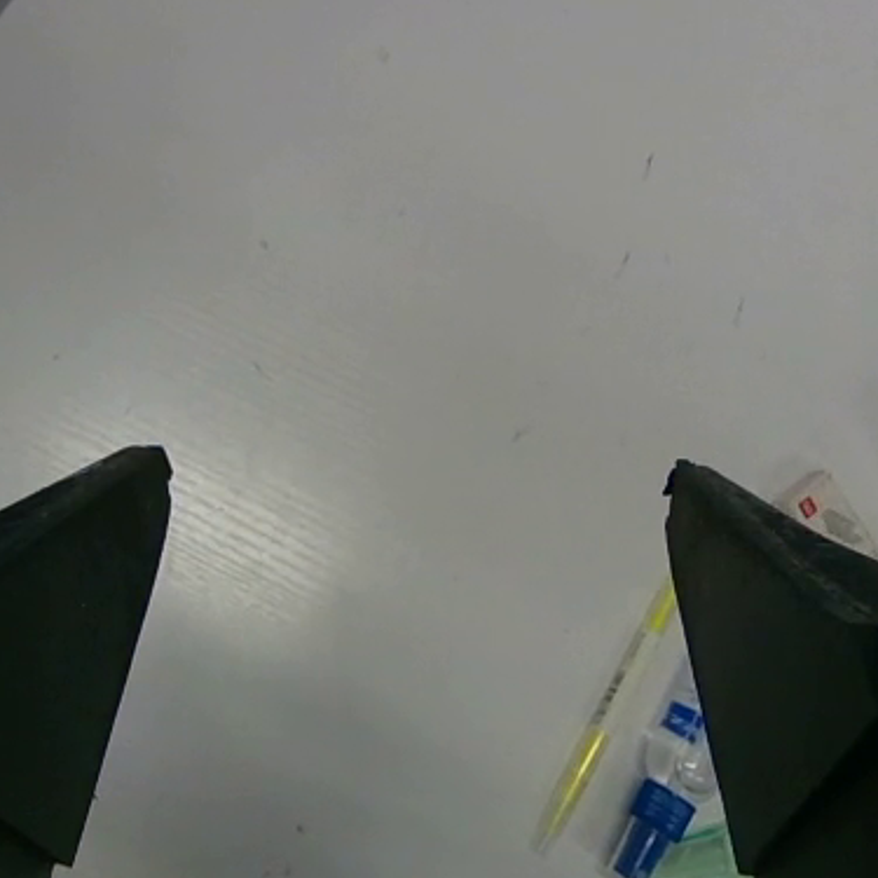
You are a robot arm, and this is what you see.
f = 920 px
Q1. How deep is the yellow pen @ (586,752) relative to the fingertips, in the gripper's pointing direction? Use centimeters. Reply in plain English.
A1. Only counting the approach direction, the yellow pen @ (586,752) is forward of the fingertip plane by 3.9 centimeters.

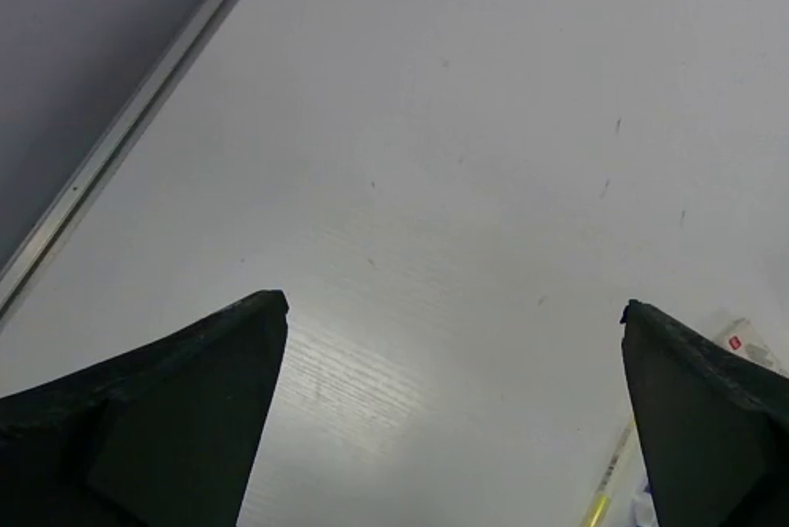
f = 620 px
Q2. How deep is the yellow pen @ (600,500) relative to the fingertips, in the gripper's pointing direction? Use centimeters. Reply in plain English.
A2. Only counting the approach direction, the yellow pen @ (600,500) is forward of the fingertip plane by 4.0 centimeters.

